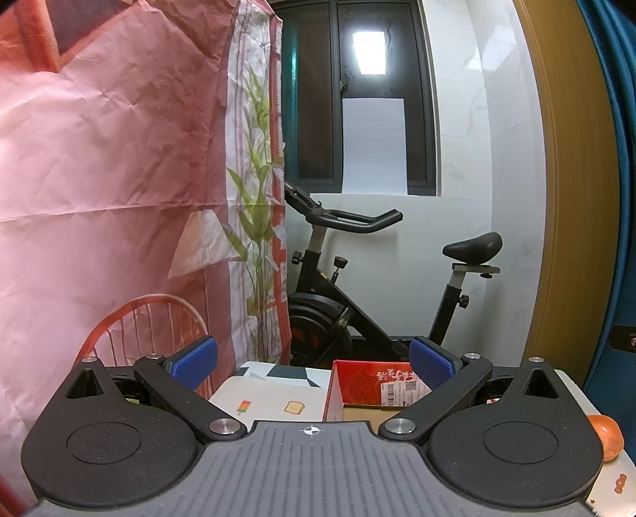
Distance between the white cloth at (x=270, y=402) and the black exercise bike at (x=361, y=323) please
approx. 63.1 centimeters
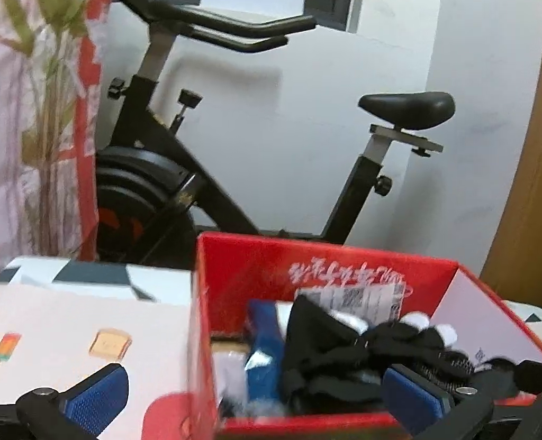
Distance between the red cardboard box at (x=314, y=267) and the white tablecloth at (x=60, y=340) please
approx. 28.0 centimeters
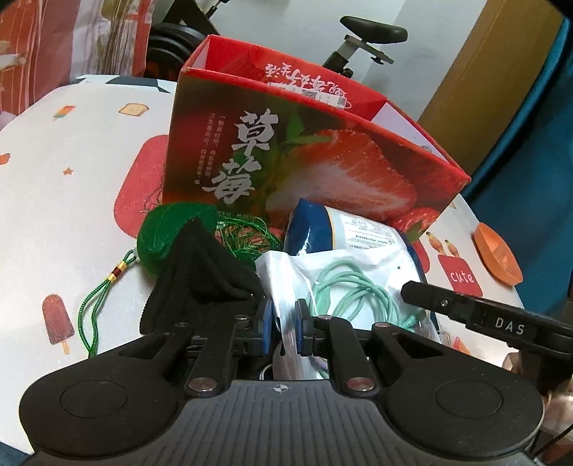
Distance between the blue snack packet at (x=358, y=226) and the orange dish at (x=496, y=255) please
approx. 38.7 centimeters
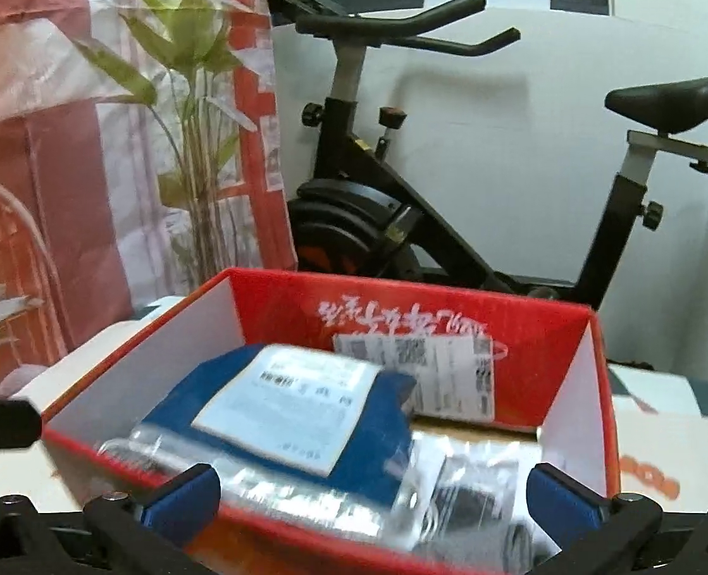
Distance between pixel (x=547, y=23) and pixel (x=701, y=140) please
approx. 44.5 centimeters
